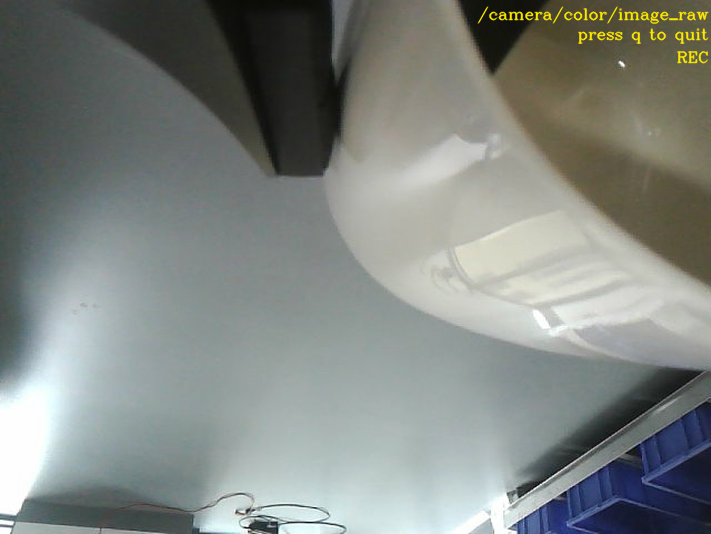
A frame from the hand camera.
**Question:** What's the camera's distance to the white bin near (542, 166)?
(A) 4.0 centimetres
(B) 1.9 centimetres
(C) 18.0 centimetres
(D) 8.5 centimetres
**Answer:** (D)

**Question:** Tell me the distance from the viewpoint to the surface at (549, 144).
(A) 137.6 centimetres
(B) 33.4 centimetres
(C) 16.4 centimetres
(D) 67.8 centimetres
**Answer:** (C)

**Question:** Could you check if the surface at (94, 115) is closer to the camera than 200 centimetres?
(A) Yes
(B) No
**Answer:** (A)

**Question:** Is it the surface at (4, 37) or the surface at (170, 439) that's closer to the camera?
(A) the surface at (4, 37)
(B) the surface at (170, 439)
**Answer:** (A)

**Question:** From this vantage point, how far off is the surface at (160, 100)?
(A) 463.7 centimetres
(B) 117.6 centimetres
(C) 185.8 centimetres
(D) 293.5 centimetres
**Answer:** (B)

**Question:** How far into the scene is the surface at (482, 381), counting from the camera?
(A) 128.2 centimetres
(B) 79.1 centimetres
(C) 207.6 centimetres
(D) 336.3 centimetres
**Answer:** (C)

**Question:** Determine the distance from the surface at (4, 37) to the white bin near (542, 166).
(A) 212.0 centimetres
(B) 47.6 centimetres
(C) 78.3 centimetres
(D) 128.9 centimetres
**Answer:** (D)

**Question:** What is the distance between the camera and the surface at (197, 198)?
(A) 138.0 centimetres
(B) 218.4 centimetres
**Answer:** (A)

